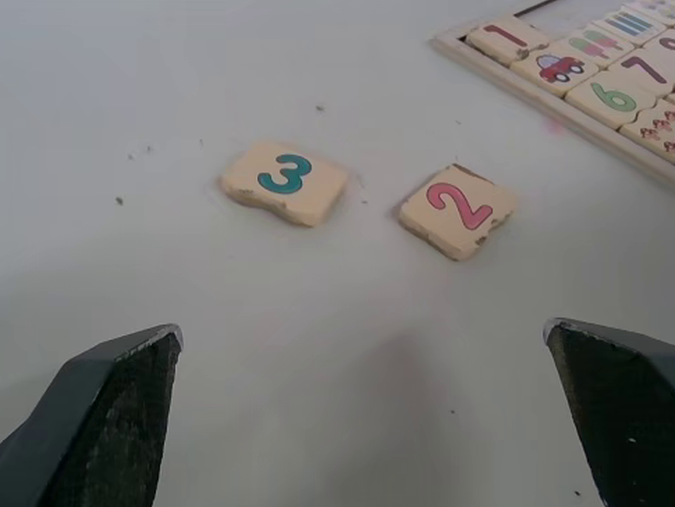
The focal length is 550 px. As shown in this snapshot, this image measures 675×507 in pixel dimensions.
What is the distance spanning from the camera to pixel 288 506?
0.111m

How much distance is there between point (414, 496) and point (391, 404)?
0.072 feet

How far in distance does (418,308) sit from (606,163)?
0.363ft

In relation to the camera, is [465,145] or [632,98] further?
[632,98]

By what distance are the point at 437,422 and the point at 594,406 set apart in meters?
0.050

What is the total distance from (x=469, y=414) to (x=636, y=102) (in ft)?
0.568

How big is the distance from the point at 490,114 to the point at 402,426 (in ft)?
0.466

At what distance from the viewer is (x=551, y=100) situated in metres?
0.232

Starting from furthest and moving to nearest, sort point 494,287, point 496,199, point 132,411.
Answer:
1. point 496,199
2. point 494,287
3. point 132,411

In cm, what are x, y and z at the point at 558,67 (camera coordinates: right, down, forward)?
(9.6, -8.1, 24.5)

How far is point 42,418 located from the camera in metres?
0.062

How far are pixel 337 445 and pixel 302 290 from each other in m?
0.045

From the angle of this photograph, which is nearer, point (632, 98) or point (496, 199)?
point (496, 199)

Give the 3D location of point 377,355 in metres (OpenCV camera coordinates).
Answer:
(0.010, 0.026, 0.140)

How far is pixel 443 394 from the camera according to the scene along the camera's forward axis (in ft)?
0.444

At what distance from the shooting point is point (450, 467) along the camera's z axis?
0.123 meters

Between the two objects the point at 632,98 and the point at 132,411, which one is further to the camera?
the point at 632,98

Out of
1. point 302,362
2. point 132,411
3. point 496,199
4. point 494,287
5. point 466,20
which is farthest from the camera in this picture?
point 466,20

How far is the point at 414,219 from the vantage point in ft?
0.565

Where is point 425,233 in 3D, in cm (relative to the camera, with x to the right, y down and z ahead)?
(2.7, -0.6, 17.1)

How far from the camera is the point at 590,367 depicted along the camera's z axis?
0.088 meters

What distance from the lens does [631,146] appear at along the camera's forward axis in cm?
21.8

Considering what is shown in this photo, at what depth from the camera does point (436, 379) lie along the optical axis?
13.8 cm
